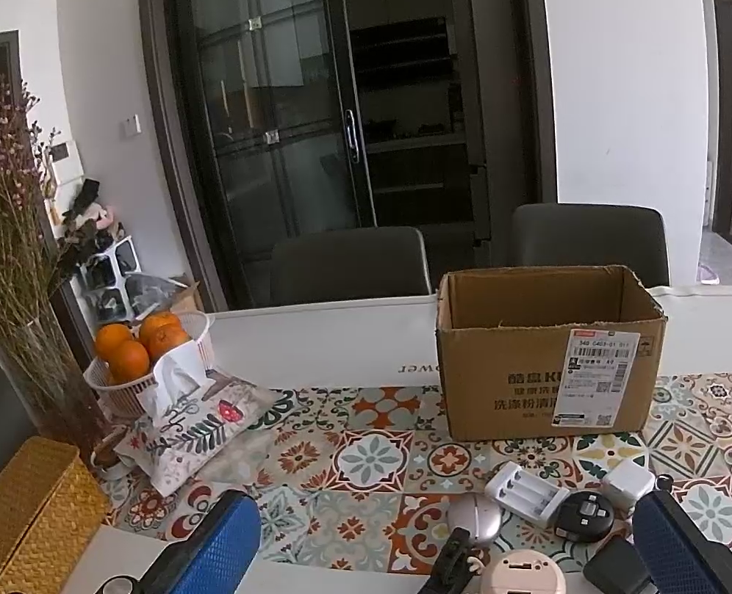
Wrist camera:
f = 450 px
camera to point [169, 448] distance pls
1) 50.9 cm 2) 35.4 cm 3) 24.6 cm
1)
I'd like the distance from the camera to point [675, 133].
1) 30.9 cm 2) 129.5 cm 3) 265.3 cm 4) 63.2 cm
2)
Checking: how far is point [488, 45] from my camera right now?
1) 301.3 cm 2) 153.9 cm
2)
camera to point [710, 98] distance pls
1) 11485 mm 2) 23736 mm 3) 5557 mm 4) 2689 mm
4)
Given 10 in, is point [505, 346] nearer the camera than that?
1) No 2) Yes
1)
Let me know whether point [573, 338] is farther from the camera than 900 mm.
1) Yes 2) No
2)
